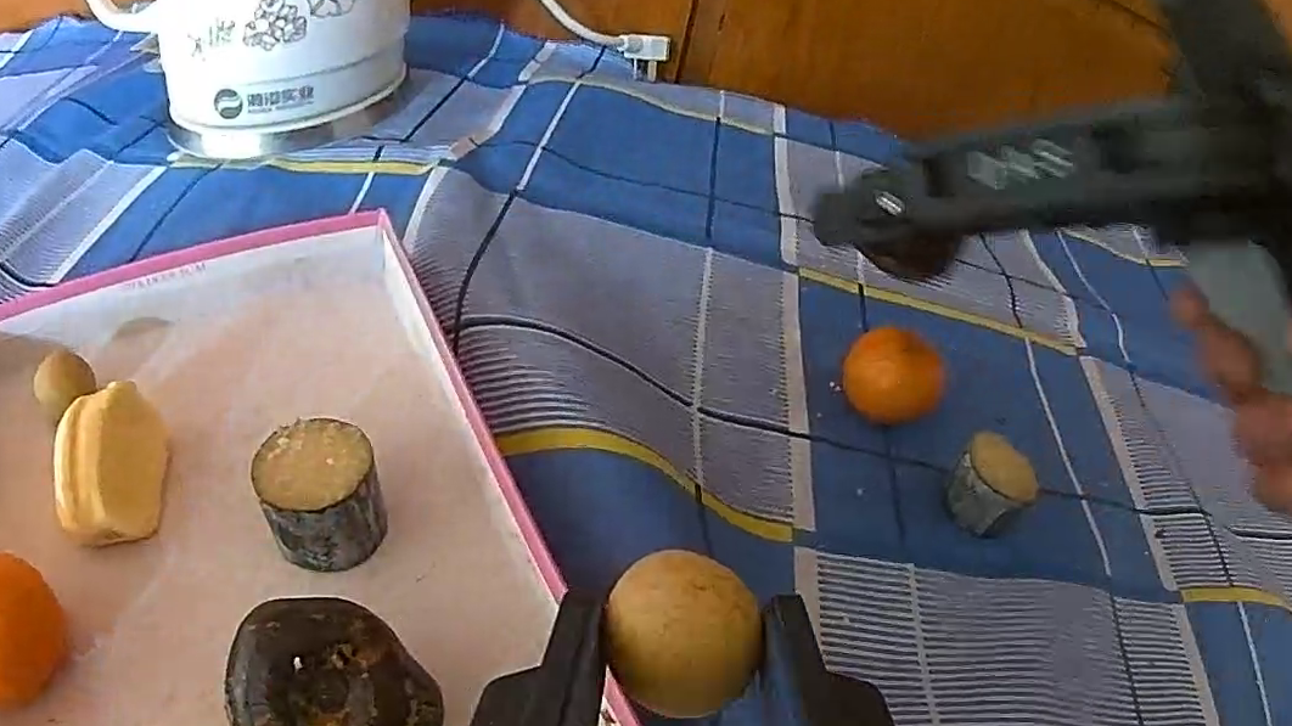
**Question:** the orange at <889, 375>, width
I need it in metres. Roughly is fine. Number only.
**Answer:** 0.04

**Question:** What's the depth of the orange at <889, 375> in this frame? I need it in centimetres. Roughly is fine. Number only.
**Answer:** 27

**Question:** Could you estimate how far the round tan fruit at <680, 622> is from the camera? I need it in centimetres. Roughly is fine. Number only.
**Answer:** 11

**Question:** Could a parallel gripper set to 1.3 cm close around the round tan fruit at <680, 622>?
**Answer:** No.

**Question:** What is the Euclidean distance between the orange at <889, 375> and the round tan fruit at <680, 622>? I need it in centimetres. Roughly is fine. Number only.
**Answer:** 19

